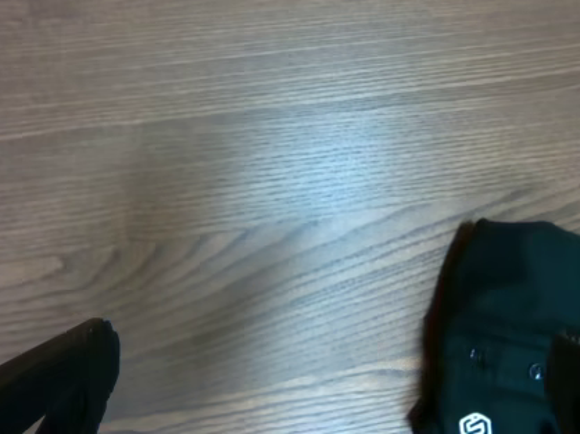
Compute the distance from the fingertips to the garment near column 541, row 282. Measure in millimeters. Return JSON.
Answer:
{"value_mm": 288}
